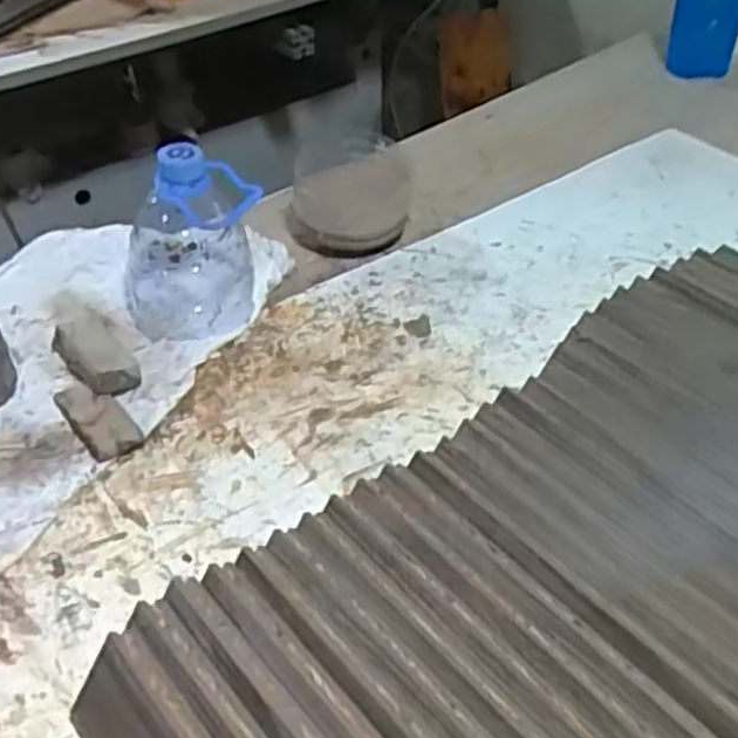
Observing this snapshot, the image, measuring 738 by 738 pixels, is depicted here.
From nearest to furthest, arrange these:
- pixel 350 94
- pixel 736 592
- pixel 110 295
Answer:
pixel 736 592 < pixel 110 295 < pixel 350 94

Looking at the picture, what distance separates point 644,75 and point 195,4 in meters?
0.73

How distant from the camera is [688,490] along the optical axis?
48.2 centimetres

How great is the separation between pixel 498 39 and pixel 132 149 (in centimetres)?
73.9

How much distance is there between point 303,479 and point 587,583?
192 millimetres

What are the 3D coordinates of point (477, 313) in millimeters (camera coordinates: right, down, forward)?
(85, -43, 670)

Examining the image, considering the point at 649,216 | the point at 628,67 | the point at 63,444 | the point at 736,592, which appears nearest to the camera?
the point at 736,592

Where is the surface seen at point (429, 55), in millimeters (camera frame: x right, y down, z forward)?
(116, -602, 1657)

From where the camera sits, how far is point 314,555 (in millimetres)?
444

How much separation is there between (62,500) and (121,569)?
0.07 m

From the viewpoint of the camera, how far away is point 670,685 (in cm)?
39.3

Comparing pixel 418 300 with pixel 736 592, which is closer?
pixel 736 592

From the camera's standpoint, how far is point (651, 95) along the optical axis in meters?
0.94

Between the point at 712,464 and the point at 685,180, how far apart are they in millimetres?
398

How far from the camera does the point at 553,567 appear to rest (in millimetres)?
438

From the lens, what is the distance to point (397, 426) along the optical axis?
57.9 cm

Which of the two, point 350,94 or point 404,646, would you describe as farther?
point 350,94

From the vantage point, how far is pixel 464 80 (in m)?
1.60

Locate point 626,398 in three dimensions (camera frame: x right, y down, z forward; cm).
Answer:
(16.2, 1.9, 54.0)

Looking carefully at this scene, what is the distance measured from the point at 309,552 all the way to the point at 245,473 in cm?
11.5

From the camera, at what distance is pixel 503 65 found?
5.265 ft

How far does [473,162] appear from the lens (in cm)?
86.5

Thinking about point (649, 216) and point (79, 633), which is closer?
point (79, 633)
